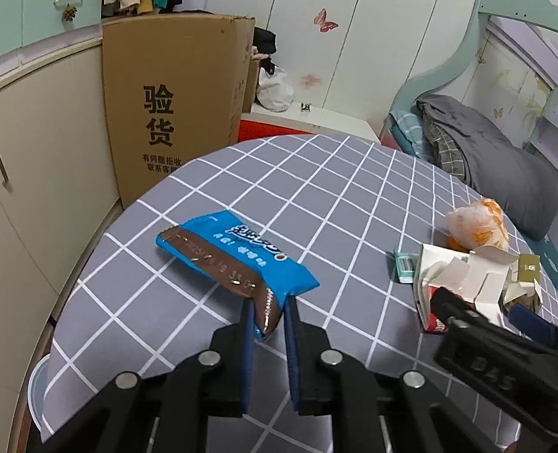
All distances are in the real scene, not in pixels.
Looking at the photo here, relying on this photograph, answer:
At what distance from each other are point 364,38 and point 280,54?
456mm

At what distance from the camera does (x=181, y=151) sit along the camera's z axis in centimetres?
85.9

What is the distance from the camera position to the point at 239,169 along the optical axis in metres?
0.244

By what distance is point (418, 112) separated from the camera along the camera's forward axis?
1261mm

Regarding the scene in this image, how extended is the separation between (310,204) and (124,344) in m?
0.175

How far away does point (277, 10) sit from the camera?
3.417ft

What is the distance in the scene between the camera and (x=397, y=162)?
33.8cm

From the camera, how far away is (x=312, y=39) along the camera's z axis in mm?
1146

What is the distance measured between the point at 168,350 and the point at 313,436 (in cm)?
8.7

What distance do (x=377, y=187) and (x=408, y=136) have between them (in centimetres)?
119.2

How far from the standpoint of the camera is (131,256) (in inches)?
6.07

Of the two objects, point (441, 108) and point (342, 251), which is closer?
point (342, 251)

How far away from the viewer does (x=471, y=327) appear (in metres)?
0.093

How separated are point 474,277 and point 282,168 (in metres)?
0.201

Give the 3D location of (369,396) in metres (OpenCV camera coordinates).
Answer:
(0.025, 0.045, 0.059)

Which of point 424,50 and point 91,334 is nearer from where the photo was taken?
point 91,334

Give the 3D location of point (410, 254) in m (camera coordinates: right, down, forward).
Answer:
(0.108, 0.022, 0.202)

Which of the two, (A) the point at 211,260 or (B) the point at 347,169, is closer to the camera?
(A) the point at 211,260

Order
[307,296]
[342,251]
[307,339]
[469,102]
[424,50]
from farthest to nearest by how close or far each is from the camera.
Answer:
[469,102] → [424,50] → [342,251] → [307,296] → [307,339]

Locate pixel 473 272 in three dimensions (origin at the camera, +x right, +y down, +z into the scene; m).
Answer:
(0.156, 0.034, 0.172)

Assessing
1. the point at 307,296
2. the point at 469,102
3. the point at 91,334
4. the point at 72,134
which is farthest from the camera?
the point at 469,102

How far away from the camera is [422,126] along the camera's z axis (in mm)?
1189

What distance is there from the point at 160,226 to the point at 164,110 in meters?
0.740
